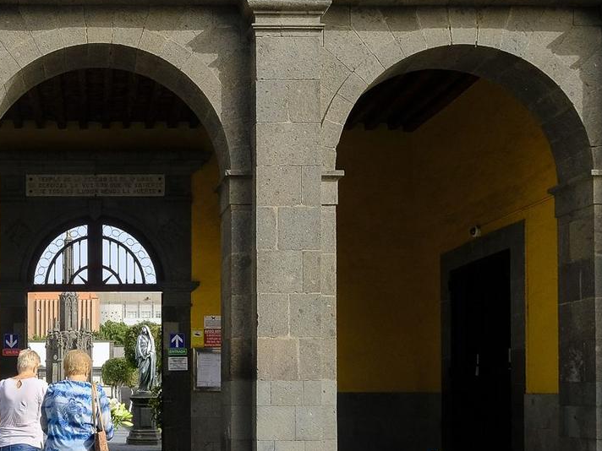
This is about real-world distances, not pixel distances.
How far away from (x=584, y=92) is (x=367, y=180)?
7.80 metres

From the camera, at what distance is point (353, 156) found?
72.2 ft

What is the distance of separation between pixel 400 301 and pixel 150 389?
14680mm

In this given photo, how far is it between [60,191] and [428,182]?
205 inches

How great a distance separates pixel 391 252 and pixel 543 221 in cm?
536

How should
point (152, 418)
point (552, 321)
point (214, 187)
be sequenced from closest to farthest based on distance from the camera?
1. point (552, 321)
2. point (214, 187)
3. point (152, 418)

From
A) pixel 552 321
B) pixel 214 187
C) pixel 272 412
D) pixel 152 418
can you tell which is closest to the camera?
pixel 272 412

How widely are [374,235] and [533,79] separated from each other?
753 centimetres

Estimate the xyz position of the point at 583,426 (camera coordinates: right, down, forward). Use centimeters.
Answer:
(256, 182, 1455)

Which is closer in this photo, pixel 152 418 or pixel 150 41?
pixel 150 41

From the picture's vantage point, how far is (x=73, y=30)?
13723mm

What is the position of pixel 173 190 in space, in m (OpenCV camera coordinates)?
(-1.83, -0.50, 21.77)

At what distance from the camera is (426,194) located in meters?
21.5

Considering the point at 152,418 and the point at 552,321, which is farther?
the point at 152,418

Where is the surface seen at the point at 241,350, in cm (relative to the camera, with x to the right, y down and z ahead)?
(-54, 112, 1376)

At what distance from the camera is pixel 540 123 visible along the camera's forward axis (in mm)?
15150

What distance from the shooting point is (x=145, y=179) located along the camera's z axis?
2173 centimetres

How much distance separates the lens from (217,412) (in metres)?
20.5

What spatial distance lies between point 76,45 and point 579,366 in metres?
5.57

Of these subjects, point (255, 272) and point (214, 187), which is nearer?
point (255, 272)

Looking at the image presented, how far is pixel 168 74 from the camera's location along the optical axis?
14056mm

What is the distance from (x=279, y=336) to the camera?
1360cm

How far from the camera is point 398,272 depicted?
71.5 feet
